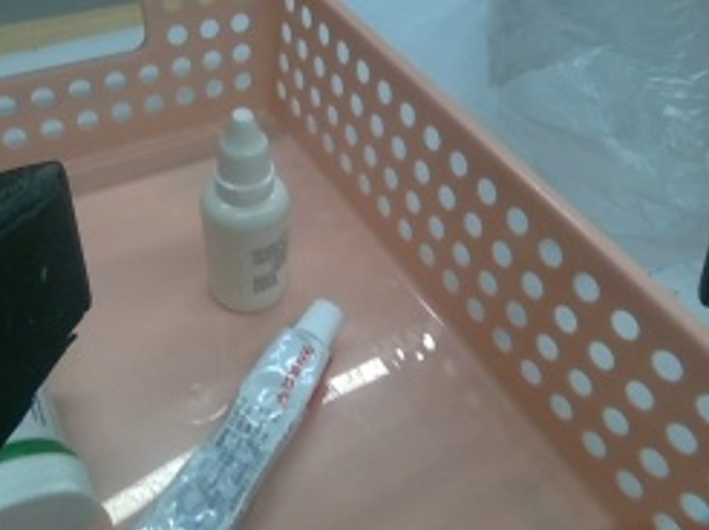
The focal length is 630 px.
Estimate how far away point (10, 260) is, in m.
0.067
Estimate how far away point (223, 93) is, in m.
0.307
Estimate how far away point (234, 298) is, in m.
0.235
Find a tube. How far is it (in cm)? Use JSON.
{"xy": [249, 439], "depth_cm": 19.4}
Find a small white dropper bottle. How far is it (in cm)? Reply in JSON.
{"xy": [243, 217], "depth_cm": 20.8}
